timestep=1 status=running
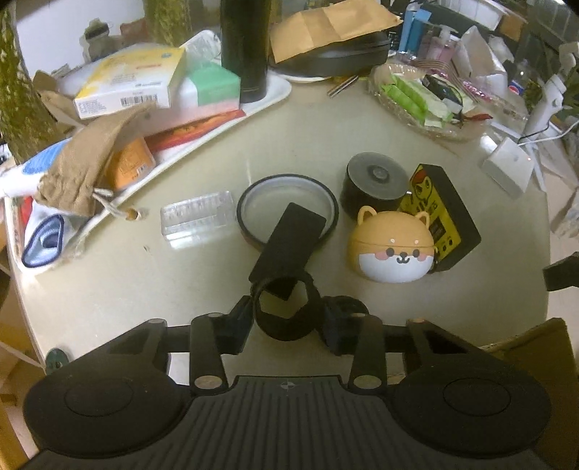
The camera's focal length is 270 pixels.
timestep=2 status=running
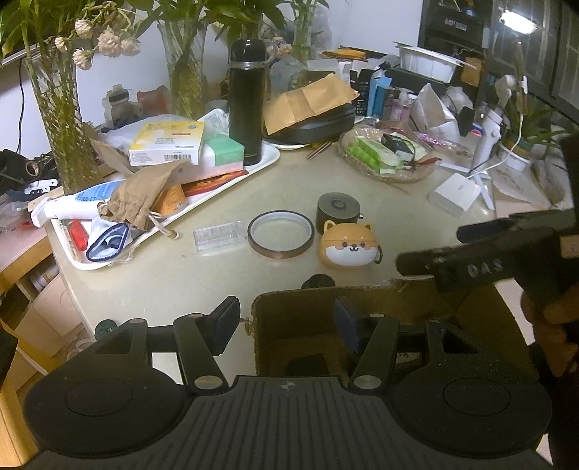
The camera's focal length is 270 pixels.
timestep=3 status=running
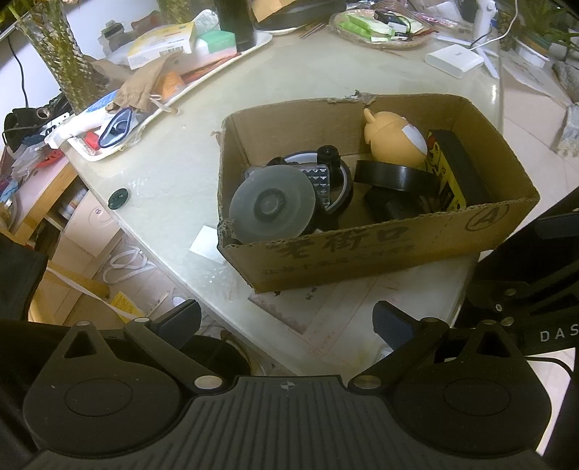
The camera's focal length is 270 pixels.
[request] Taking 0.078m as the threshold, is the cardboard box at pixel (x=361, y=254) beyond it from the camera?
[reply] yes
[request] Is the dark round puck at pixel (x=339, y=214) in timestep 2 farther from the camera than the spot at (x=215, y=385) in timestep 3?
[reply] yes
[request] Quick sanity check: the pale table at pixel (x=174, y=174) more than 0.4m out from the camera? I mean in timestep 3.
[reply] no
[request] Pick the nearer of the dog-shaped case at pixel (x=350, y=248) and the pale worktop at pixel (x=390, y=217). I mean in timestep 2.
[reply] the dog-shaped case
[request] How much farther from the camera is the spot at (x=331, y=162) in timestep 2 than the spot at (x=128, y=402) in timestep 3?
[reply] 0.491m
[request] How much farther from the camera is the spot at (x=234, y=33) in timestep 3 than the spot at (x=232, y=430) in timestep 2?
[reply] 0.353m
